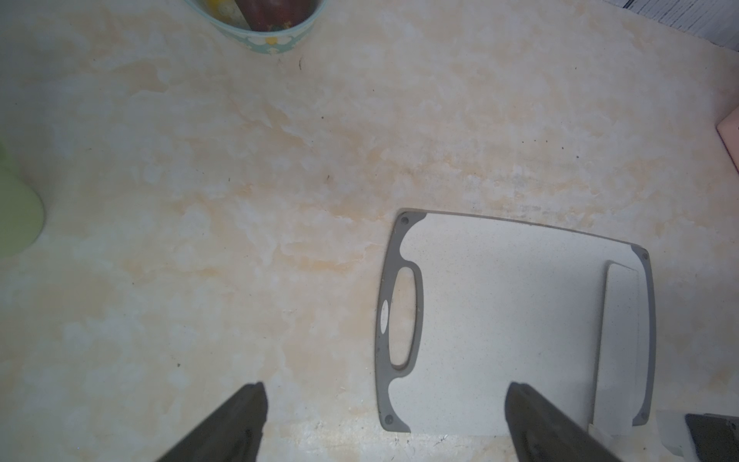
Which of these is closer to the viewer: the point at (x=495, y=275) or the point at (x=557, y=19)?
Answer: The point at (x=495, y=275).
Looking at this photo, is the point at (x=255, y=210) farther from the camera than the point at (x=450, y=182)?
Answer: No.
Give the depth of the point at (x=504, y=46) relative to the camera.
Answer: 298 mm.
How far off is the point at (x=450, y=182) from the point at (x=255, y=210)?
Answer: 192 mm.
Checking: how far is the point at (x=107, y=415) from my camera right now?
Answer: 195 mm.
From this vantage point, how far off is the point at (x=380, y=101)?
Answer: 260 mm.
